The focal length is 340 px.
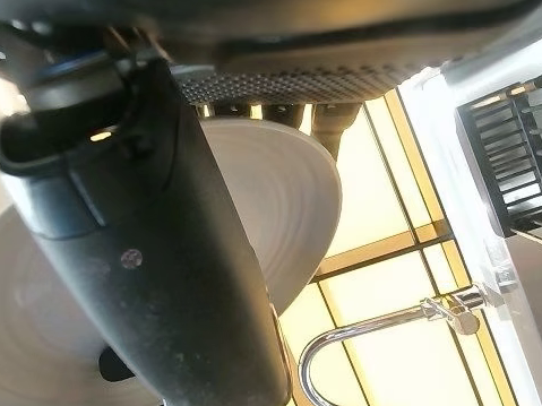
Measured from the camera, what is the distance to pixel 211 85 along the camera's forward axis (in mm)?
73

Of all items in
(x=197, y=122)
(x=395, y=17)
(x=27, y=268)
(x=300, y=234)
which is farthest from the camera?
(x=300, y=234)

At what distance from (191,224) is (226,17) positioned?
0.129ft

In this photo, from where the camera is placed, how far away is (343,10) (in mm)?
46

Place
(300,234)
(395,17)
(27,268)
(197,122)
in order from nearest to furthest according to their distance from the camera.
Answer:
1. (395,17)
2. (197,122)
3. (27,268)
4. (300,234)

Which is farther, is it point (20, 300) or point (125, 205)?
point (20, 300)

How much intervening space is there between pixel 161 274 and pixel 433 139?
0.55 m

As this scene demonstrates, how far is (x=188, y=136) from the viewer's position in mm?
69

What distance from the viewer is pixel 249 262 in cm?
9.1

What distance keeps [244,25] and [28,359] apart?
170 mm

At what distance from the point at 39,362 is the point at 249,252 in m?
0.13

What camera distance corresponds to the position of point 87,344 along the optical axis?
15.4 cm

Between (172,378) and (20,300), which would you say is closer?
(172,378)

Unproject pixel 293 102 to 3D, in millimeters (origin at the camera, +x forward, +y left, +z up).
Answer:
(94, -6, 26)

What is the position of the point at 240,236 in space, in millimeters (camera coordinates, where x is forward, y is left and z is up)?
(88, 8, -9)

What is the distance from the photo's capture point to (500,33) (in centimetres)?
5.4

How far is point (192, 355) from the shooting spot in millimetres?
82

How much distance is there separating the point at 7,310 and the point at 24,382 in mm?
58

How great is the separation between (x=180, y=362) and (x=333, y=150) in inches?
3.71

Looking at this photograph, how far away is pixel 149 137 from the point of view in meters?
0.06

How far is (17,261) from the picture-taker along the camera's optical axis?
113mm

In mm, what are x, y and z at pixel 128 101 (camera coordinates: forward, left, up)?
(59, 24, 17)

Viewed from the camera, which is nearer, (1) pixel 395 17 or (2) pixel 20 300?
(1) pixel 395 17
